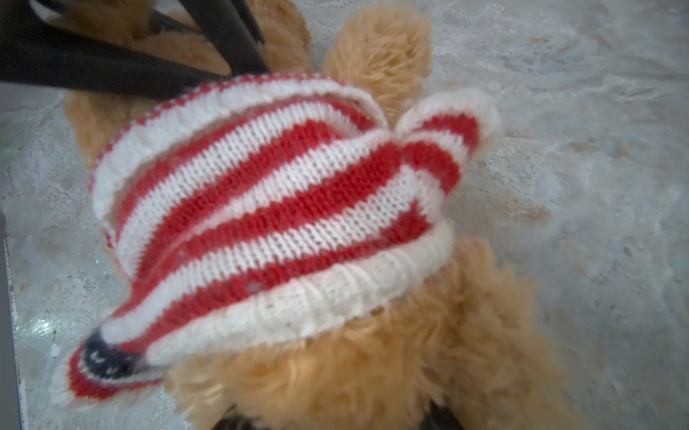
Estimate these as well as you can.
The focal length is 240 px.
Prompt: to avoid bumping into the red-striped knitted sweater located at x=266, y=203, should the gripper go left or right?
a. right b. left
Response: a

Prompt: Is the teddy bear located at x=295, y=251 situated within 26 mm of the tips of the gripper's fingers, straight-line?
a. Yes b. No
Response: b

